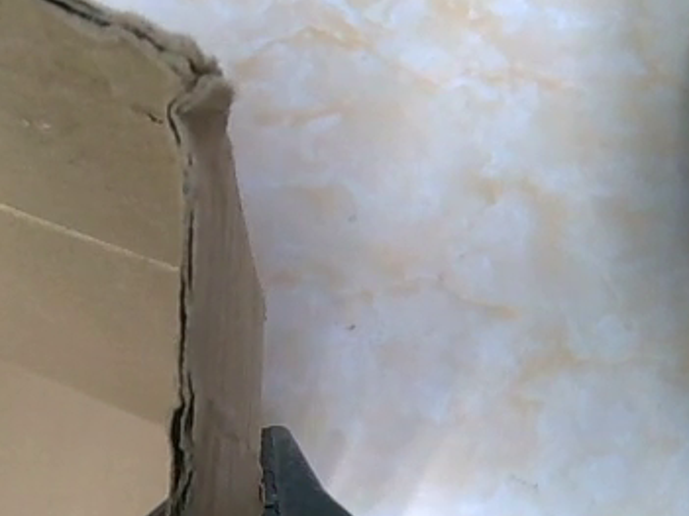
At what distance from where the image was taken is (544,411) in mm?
353

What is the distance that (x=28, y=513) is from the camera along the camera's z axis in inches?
12.53

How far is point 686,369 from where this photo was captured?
35.6cm

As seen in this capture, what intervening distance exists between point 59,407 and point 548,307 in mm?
225

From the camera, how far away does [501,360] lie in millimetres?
357

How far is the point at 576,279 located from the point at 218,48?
20.2cm

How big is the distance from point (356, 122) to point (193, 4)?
10.1cm

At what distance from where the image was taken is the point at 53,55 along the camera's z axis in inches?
3.85

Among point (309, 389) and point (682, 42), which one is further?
point (682, 42)

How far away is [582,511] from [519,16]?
0.757ft

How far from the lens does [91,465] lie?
1.056ft

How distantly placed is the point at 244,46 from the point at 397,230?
117 mm

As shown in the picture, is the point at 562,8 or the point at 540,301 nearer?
the point at 540,301

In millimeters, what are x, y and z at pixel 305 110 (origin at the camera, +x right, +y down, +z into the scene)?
(-20, -69, 378)

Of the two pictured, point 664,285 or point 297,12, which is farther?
point 297,12

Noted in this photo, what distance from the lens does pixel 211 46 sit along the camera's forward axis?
38.3 centimetres

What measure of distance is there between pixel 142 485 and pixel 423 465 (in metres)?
0.127

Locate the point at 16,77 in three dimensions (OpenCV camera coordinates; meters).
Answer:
(-0.046, -0.025, 0.106)

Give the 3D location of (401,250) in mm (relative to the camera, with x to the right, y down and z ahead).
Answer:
(26, -3, 366)

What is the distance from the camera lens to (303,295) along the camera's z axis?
362 mm

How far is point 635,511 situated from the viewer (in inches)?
13.59
